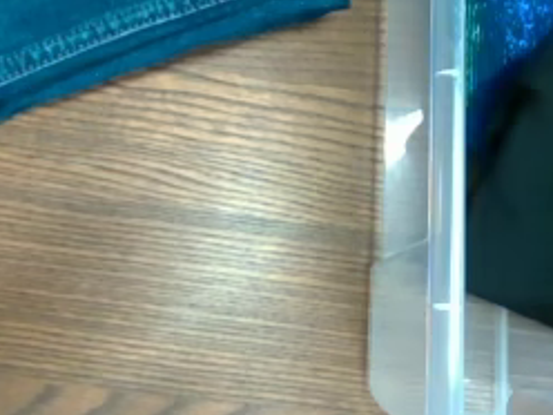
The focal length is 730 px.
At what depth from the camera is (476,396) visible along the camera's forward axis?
1.248 ft

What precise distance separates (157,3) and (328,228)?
0.470 ft

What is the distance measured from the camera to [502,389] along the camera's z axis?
38.3cm

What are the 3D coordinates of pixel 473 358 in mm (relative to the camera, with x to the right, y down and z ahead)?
(100, 76, 383)

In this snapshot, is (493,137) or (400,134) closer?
(493,137)

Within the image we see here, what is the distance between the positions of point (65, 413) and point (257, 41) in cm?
20.9

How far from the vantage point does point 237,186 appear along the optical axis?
37.3cm

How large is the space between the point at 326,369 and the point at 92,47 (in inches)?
7.60

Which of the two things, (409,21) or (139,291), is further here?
(409,21)

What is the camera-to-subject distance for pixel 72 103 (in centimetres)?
36.2

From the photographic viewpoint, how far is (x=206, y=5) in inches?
12.91

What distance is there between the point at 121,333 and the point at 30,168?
93mm

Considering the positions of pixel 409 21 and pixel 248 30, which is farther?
pixel 409 21

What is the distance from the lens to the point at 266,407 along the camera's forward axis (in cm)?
36.4

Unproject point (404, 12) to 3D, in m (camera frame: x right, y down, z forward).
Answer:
(0.070, -0.108, 0.395)

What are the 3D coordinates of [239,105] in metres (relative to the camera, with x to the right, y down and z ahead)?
(-0.020, -0.054, 0.377)

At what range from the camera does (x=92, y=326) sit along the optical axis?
354 mm

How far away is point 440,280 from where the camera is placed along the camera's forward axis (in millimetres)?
243

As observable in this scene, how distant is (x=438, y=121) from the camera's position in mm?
254

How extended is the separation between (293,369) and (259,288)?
42 mm

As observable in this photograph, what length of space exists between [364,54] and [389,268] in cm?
11.9
